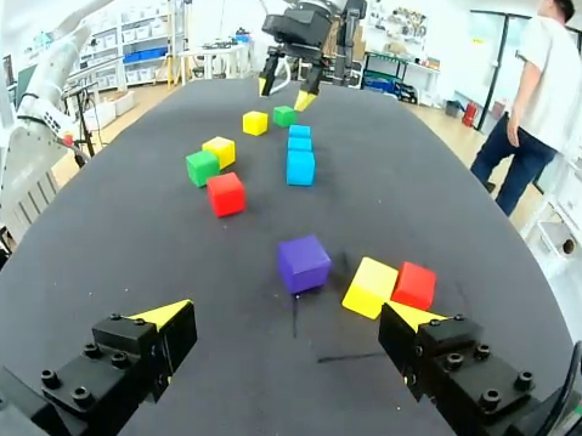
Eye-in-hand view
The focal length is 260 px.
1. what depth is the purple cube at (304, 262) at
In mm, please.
179 mm.
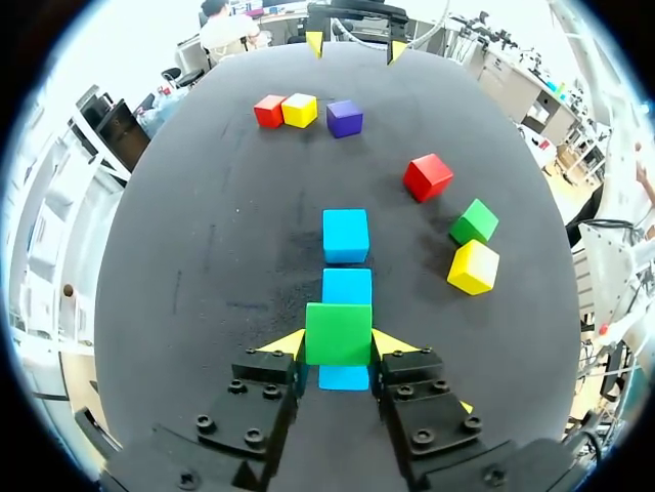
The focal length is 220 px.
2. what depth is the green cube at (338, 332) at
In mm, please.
92 mm.
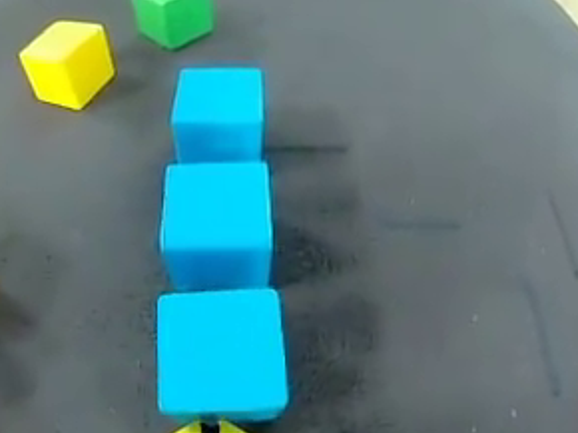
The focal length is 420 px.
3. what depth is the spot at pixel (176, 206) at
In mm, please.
113 mm.
